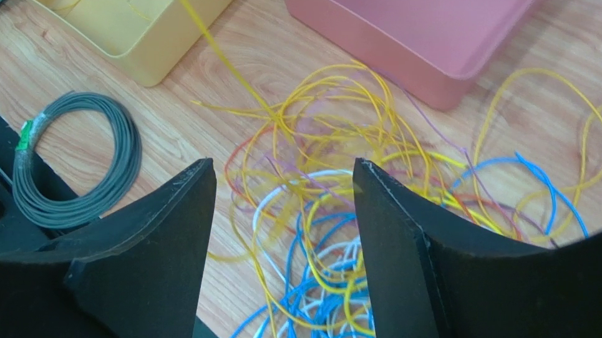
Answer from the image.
If the gripper was sweeping leftward in the camera view to line up with the grey coil at (52,214) and stopped now, which describes its error, stopped short or overshot?

stopped short

If this photo were placed immediately to the left of another photo, would the shallow yellow plastic tray at (143,36) be closer to the join than to this photo's outer edge?

no

